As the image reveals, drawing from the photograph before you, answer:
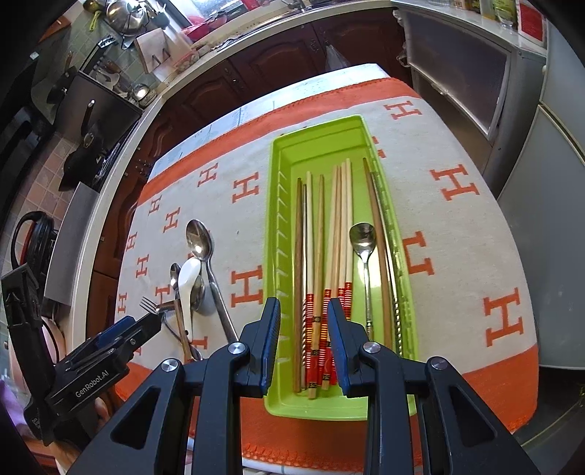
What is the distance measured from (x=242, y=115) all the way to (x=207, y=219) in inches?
11.14

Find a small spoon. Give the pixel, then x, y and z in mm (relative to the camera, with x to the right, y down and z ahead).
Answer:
[363, 241], at (58, -9, 208)

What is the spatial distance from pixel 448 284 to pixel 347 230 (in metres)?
0.11

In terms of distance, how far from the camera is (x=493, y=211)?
0.570 feet

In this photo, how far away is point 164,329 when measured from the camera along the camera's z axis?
284 mm

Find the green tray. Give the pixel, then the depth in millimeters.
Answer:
(282, 234), 231 millimeters

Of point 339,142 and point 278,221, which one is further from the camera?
point 339,142

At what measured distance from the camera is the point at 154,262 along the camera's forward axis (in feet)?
1.15

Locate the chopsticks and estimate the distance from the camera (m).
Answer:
(336,255), 0.218 m

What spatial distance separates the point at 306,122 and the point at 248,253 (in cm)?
23.3

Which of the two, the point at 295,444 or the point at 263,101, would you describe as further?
the point at 263,101

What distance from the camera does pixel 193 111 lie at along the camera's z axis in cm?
83.1

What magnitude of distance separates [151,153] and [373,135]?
818 mm

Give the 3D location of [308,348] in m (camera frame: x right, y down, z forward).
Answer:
(0.006, 0.090, 0.196)

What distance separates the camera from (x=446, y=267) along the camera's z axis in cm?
17.9

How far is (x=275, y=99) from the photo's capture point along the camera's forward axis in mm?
408

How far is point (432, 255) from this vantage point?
7.42 inches

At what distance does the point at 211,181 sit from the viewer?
1.190 ft

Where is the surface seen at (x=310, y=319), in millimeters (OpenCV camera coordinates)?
(8, 64, 205)

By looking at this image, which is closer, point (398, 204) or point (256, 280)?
point (398, 204)
